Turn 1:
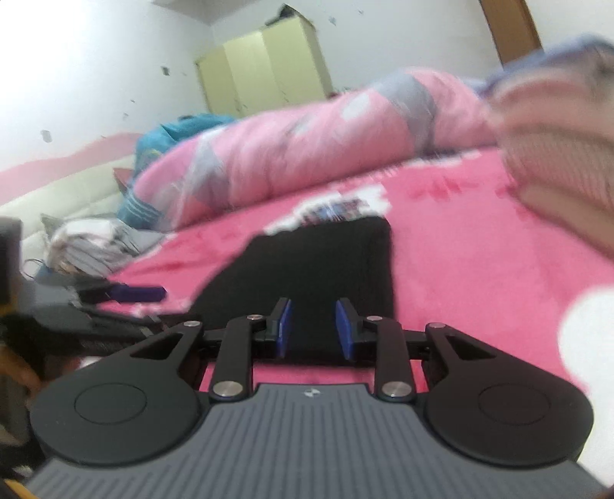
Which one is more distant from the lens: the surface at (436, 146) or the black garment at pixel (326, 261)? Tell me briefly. That would be the surface at (436, 146).
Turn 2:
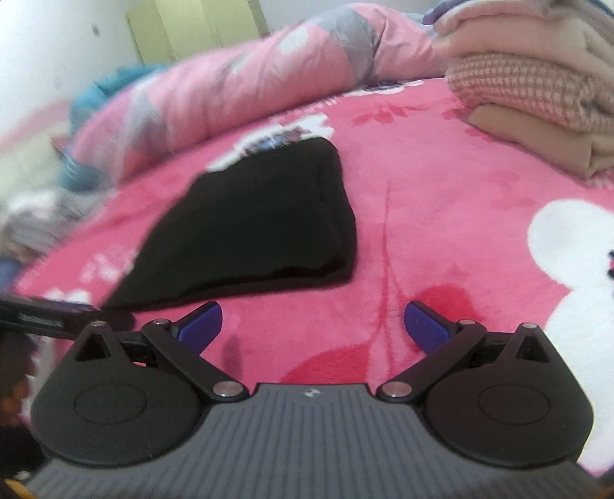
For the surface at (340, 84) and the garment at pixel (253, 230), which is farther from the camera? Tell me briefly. The surface at (340, 84) is deeper.
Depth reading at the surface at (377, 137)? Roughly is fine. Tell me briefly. 391mm.
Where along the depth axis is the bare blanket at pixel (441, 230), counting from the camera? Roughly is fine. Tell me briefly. I'd say 187mm.
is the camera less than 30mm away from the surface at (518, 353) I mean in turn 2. No.
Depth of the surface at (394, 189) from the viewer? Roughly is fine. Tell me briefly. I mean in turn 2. Roughly 254mm from the viewpoint.
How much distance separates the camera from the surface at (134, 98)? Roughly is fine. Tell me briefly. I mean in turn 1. Close to 1539mm.
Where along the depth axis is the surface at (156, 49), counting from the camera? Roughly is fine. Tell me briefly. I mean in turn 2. The surface at (156, 49) sits about 1696mm away.
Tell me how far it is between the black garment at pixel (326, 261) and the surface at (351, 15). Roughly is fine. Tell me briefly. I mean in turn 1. Estimated: 2620mm.
